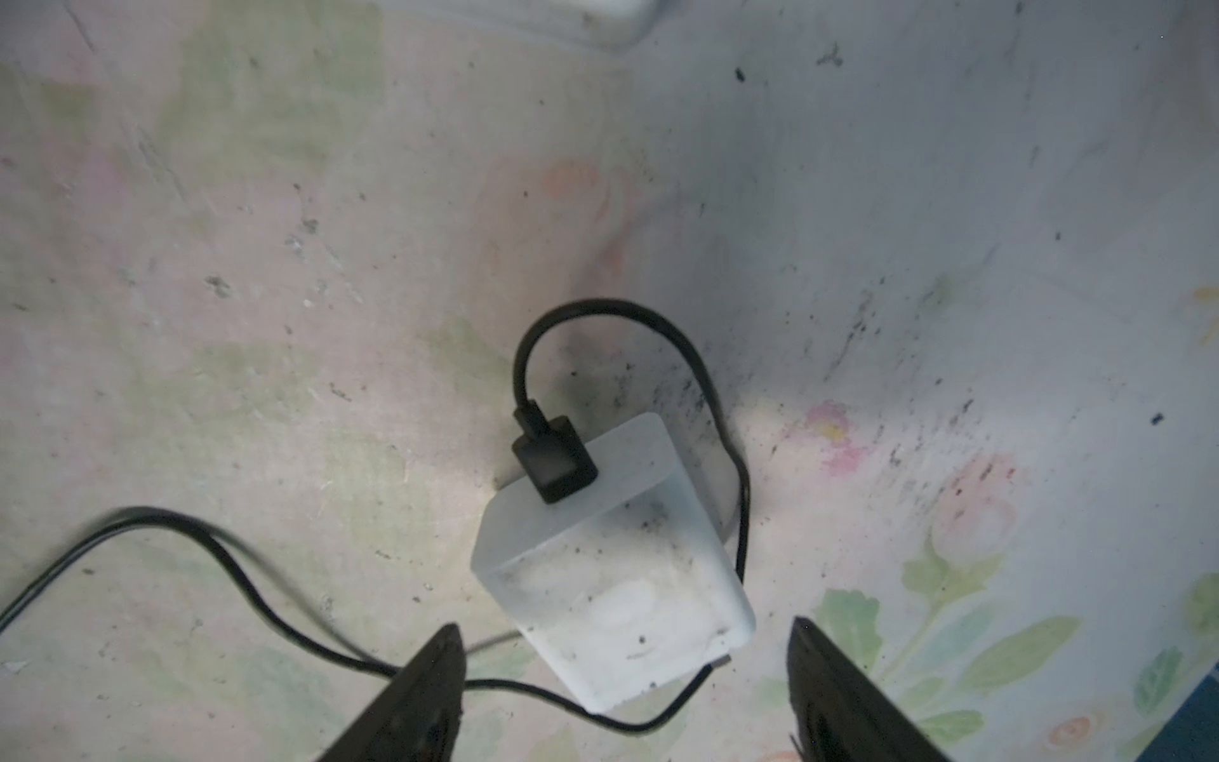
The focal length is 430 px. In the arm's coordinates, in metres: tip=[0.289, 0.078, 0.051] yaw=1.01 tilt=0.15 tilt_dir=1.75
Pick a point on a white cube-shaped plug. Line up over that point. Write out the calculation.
White cube-shaped plug: pixel (607, 573)
Going straight down, the gripper lands at: (614, 606)
Offset right in the image: about -0.002 m
Offset up in the image: about 0.011 m
Image right, in the arm's axes = (cos(yaw), sin(yaw)) = (cos(1.01), sin(1.01)) = (0.532, 0.847)
Image up, in the arm's axes = (-sin(yaw), cos(yaw)) = (-0.847, 0.532)
Move = offset right * image right + offset up * image up = -0.002 * (0.532, 0.847) + 0.011 * (-0.847, 0.532) = (-0.010, 0.004) m
Target = tip + move = (0.289, 0.078) + (-0.010, 0.004) = (0.279, 0.082) m
Length of the move = sqrt((-0.010)^2 + 0.004^2) = 0.011 m
Lined up before moving (within 0.02 m)? 0.011 < 0.02, so yes
